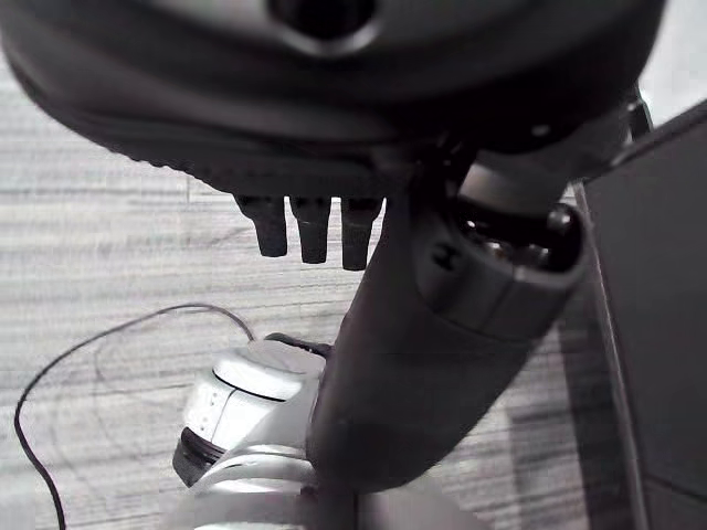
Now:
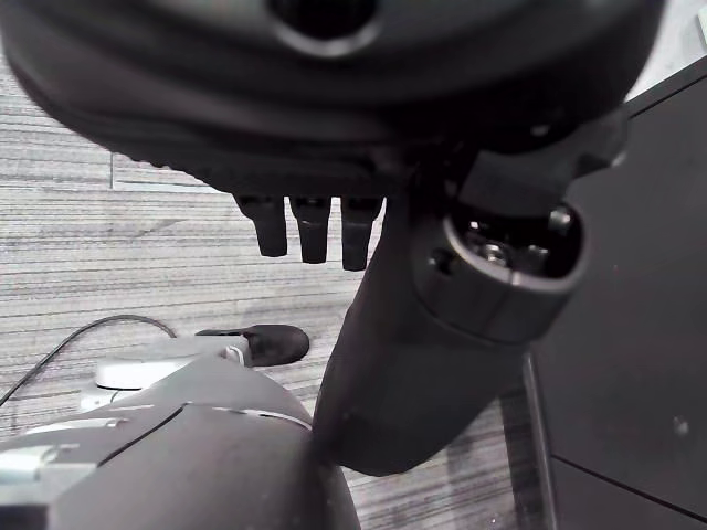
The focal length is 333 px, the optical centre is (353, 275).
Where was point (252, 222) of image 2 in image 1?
moved
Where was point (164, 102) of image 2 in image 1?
on the gripper
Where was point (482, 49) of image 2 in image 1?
on the gripper
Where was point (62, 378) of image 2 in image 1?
out of view
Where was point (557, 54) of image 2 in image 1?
on the gripper
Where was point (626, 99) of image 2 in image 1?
on the gripper
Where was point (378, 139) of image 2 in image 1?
on the gripper
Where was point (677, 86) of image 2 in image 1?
on the gripper
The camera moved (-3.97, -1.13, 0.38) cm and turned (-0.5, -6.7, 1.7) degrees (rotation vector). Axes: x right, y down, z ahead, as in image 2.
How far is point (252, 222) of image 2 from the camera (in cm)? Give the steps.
In image 1: it moved, so can't triangulate
Depth by eye ≈ 5.7 cm
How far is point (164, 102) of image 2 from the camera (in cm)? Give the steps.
In image 1: it moves with the camera, so can't triangulate
Depth by eye ≈ 4.5 cm
